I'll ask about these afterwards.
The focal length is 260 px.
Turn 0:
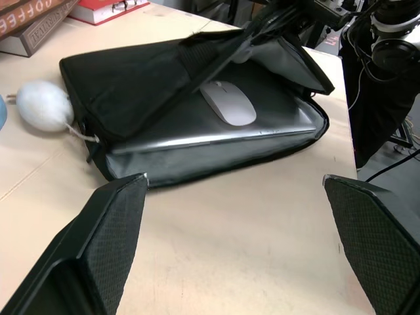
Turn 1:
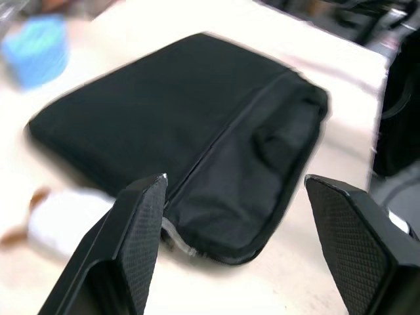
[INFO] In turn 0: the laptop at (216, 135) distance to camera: 12.3 inches
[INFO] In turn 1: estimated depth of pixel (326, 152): 14.0 inches
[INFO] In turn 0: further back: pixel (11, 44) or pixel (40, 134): pixel (11, 44)
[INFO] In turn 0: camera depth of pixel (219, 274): 8.8 inches
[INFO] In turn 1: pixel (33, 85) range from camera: 14.3 inches
